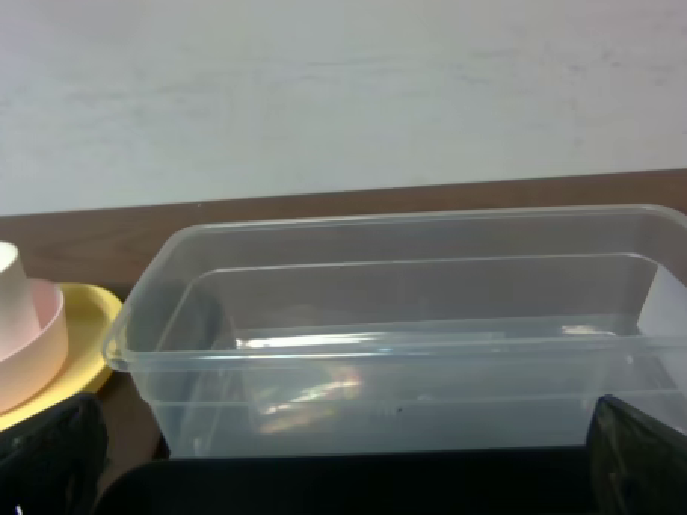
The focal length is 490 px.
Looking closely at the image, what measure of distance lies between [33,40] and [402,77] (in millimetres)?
413

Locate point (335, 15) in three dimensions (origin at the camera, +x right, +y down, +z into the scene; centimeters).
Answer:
(-0.8, -26.5, 53.6)

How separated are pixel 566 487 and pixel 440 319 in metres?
0.154

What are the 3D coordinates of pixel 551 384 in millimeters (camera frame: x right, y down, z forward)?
(96, 58, 225)

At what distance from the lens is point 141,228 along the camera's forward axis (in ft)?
1.877

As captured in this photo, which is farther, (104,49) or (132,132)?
(132,132)

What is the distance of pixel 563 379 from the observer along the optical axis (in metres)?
0.224

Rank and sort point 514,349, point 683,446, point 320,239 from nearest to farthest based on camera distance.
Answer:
point 683,446
point 514,349
point 320,239

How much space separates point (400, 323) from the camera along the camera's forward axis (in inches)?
14.58

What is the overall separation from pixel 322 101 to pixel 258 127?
83 mm

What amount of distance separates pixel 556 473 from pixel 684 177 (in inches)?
21.88

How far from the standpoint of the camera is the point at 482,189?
24.39 inches

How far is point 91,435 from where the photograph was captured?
0.089 m

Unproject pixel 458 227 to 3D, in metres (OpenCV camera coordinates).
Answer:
(0.075, -0.020, 0.322)

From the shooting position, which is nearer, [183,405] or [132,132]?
[183,405]

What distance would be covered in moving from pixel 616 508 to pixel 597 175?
0.640 m

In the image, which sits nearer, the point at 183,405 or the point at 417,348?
the point at 417,348

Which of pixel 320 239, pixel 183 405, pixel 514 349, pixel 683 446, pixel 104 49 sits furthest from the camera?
pixel 104 49

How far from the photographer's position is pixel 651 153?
63.2 centimetres

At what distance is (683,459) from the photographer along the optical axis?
0.222 feet

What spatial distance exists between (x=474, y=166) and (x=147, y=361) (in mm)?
514

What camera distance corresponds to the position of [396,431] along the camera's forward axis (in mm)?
243

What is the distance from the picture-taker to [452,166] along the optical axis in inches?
24.81
